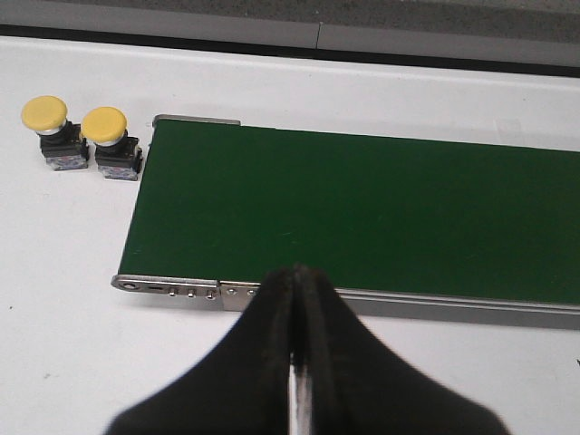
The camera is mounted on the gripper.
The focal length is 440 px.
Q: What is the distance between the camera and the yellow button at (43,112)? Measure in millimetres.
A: 394 millimetres
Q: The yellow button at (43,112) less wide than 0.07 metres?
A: Yes
